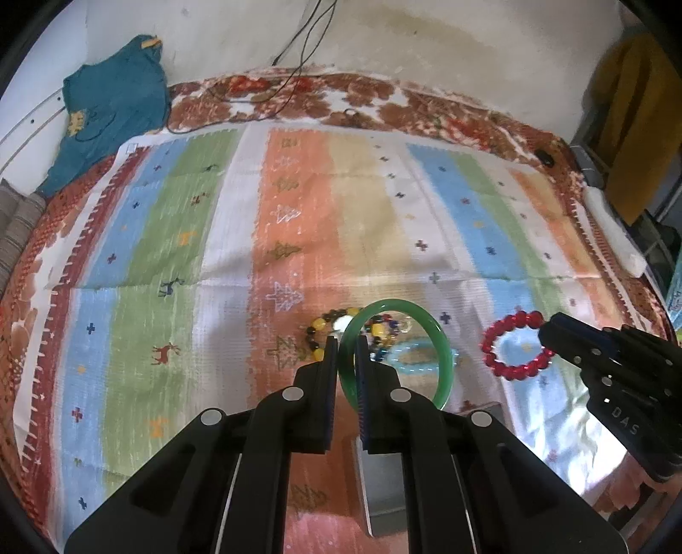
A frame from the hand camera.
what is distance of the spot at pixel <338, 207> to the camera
It's roughly 385 millimetres from the lens.

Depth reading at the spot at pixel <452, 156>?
Around 576 millimetres.

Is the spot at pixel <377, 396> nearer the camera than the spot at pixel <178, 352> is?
yes

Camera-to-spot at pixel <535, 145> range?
Somewhere near 718 millimetres.

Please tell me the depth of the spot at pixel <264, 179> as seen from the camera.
The spot at pixel <264, 179> sits about 394 millimetres away.

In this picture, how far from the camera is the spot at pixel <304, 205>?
It's roughly 377 millimetres from the lens.

